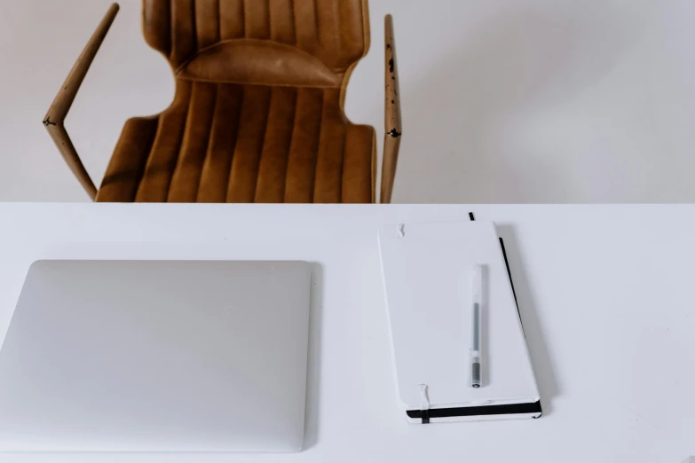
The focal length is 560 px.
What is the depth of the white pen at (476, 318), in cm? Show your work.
Edge pixels: (476, 265), (476, 388)
Actual size across the line of sight ≈ 15.2 cm
Apparent size = 388 − 265 = 123 px
Distance from the camera = focal length × actual size ÷ apparent size = 560 × 15.2 ÷ 123 = 69.2 cm
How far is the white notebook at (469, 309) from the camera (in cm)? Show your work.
Edge pixels: (447, 222), (470, 419)
Actual size across the line of sight ≈ 24.8 cm
Apparent size = √((470 − 447)² + (419 − 222)²) = 198 px
Distance from the camera = focal length × actual size ÷ apparent size = 560 × 24.8 ÷ 198 = 70.1 cm
